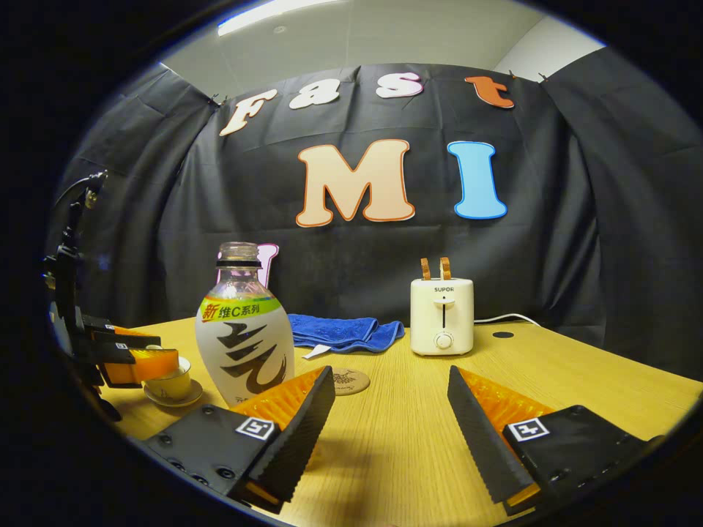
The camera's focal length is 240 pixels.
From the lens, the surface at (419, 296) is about 35 centimetres away.
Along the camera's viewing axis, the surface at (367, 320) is 50 centimetres out.
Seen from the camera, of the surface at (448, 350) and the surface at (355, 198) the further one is the surface at (355, 198).
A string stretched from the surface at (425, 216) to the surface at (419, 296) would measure 29 centimetres.
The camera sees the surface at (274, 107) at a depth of 75 centimetres.
